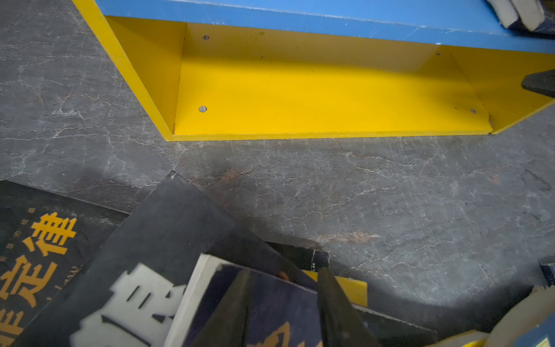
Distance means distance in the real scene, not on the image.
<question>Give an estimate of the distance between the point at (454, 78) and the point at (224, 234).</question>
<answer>That's roughly 460mm.</answer>
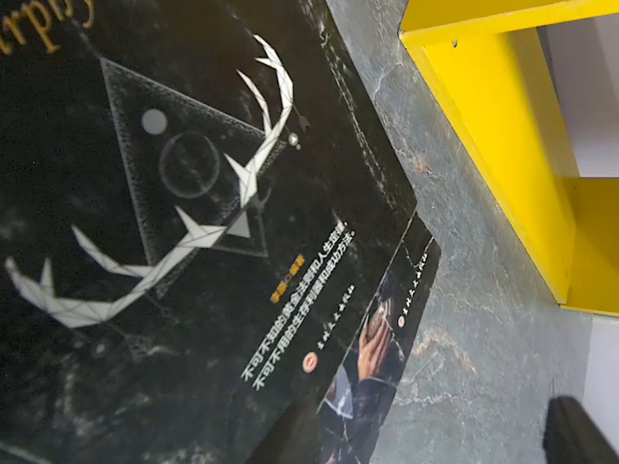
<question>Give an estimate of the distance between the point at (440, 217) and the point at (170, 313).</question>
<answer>That's roughly 218mm.</answer>
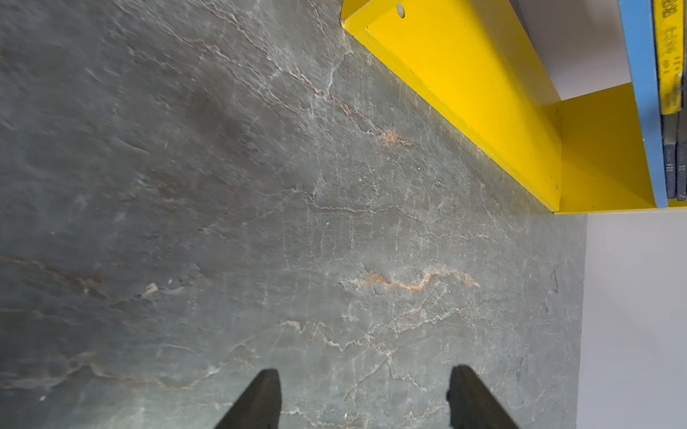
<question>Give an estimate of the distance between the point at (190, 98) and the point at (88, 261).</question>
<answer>That's roughly 73mm.</answer>
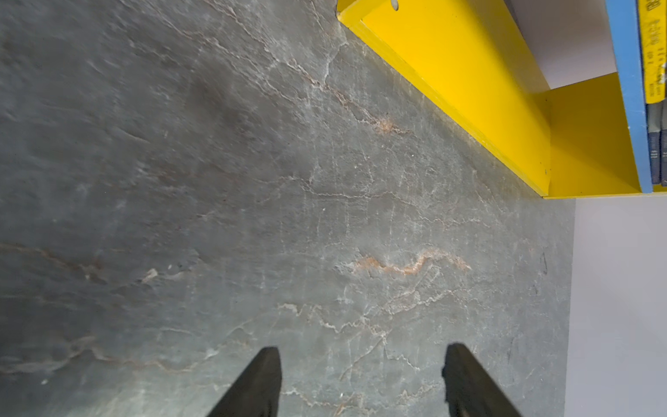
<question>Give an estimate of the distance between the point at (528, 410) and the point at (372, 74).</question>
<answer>That's roughly 501mm.</answer>
